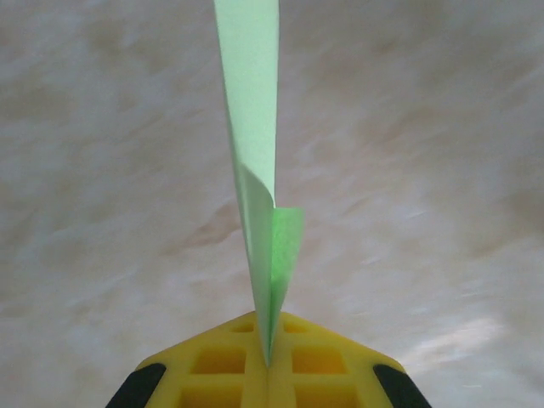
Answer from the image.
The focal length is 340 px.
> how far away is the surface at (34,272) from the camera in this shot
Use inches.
11.9 in
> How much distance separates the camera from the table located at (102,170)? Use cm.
30.7 cm
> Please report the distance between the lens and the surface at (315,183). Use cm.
29.0 cm
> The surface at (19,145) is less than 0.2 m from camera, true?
no
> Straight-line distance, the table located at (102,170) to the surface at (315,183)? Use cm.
19.5 cm
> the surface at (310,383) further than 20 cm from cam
no
